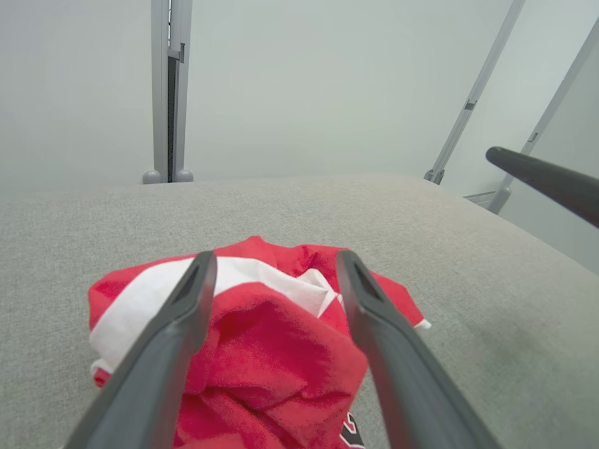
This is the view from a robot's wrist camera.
Operator: Looking at this photo, what's the depth of the garment near x=271, y=337?
Robot: 12.1 cm
Operator: Camera distance of the surface at x=156, y=192?
Robot: 37.4 cm
Operator: Which is nearer in depth, the surface at x=20, y=386 or the surface at x=365, y=225?
Robot: The surface at x=20, y=386
Operator: Which one is farther, camera-wise: the surface at x=319, y=368 or the surface at x=518, y=251?
Robot: The surface at x=518, y=251
Operator: The surface at x=541, y=110 is how far from the camera?
Robot: 114.5 cm
